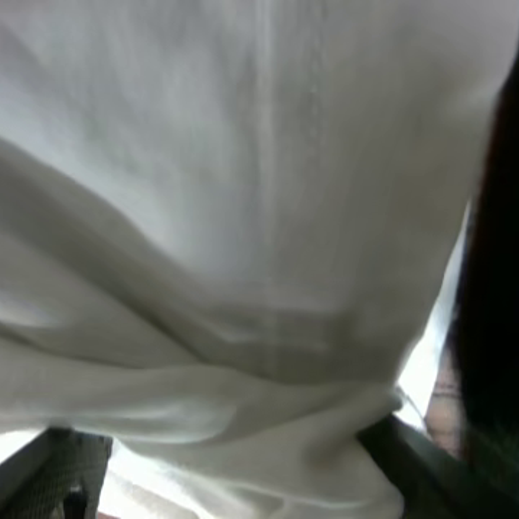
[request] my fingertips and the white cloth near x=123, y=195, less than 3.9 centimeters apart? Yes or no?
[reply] No.
